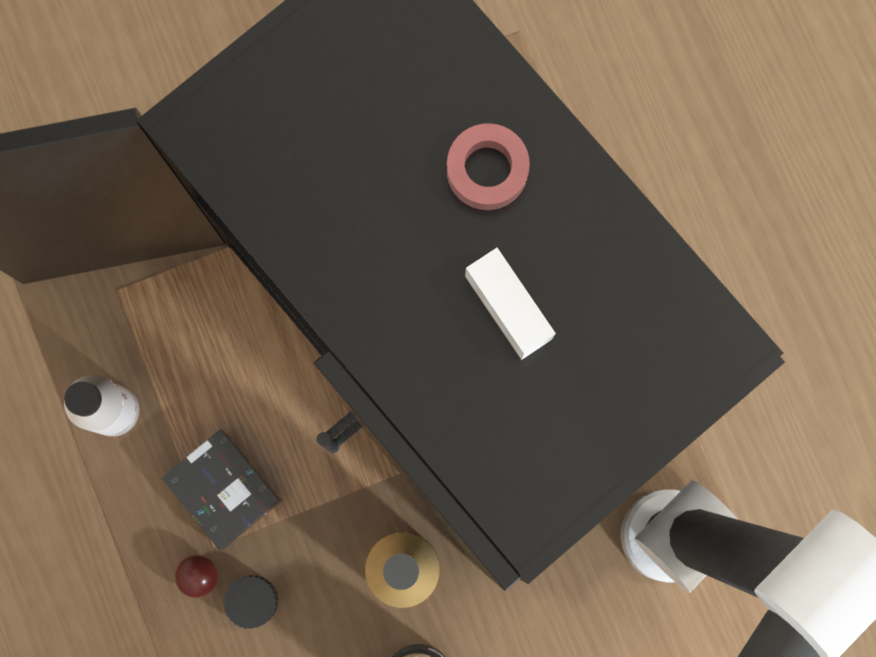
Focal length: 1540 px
Q1. Find the depth of the block seen at <509, 303>. In centimeters, please. Leave out the unit.
A1. 100.4

Q2. Which is the far one, the bottle seen at <402, 570> or the spot at <434, 196>?
A2. bottle seen at <402, 570>

Q3. Which would the camera see as farther away: the spot at <407, 347> or the spot at <755, 612>?
A3. spot at <755, 612>

Q4. which one is more distant the spot at <408, 210> or the spot at <437, 650>
A4. spot at <437, 650>

